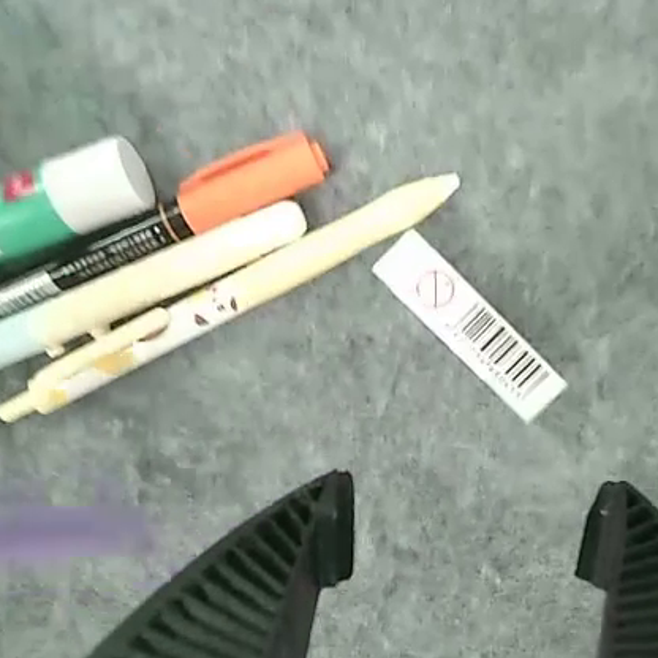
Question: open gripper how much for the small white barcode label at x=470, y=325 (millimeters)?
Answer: About 16 millimeters

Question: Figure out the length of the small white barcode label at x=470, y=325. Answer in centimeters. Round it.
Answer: About 6 centimeters

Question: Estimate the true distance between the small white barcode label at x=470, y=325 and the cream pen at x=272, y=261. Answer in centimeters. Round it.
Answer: About 6 centimeters

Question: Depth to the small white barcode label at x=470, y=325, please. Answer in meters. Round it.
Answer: About 0.19 meters

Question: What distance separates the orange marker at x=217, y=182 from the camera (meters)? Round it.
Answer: About 0.19 meters

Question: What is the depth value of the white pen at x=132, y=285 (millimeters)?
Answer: About 189 millimeters

